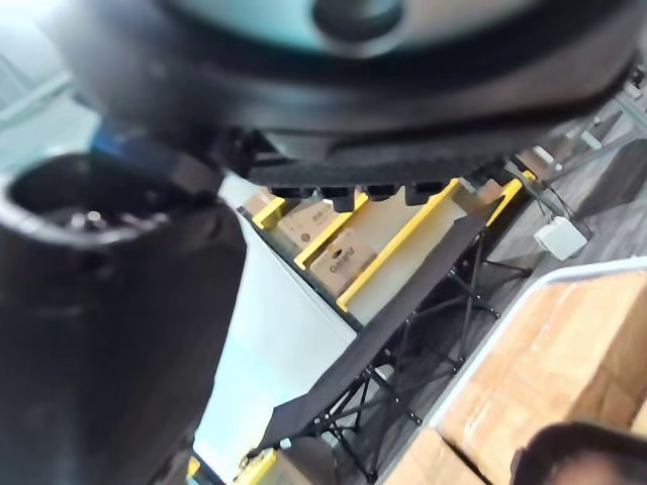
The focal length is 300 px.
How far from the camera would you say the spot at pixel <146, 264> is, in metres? about 0.045 metres
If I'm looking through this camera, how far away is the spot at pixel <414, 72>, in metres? about 0.046 metres
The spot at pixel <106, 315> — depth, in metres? about 0.043 metres
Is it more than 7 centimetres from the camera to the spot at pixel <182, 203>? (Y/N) N
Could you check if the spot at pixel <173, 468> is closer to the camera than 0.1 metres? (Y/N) Y
